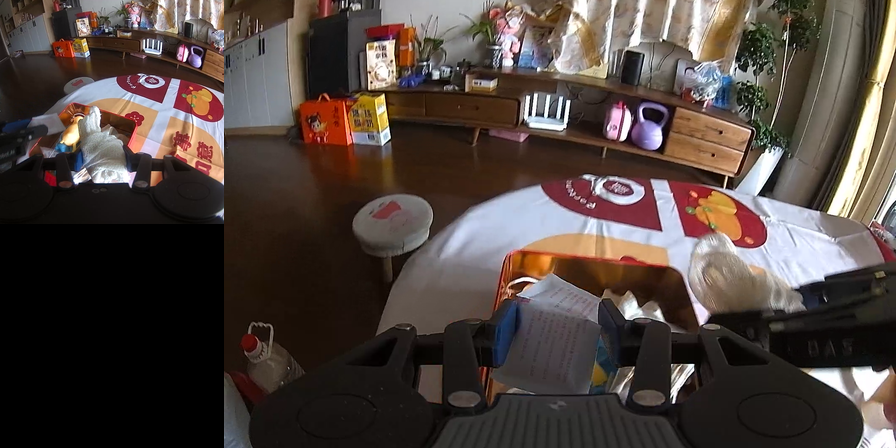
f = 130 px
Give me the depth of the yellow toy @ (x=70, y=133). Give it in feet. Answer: Approximately 0.8 feet.
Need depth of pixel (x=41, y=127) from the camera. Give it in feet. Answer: Around 0.5 feet.
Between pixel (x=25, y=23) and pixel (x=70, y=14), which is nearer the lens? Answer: Pixel (x=70, y=14) is nearer.
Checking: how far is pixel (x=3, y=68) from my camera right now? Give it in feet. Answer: 8.4 feet, roughly.
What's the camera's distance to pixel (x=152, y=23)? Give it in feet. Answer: Estimated at 4.5 feet.
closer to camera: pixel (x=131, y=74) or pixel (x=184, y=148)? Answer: pixel (x=184, y=148)
